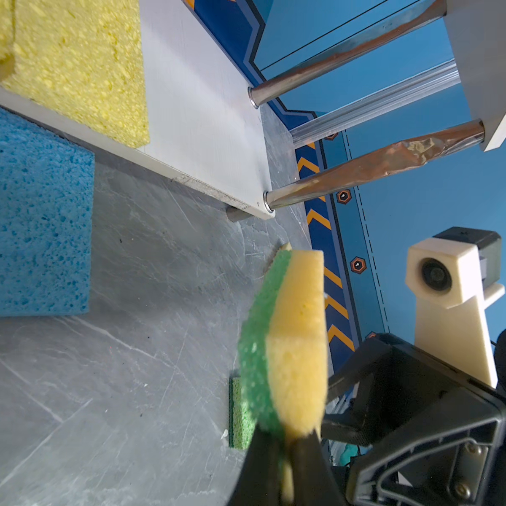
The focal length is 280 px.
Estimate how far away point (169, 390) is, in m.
0.27
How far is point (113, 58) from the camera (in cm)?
18.7
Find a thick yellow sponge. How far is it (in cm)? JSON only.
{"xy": [74, 67], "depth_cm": 15.9}
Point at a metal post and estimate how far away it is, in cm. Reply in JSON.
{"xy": [405, 155], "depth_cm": 33.8}
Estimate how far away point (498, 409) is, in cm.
14.0
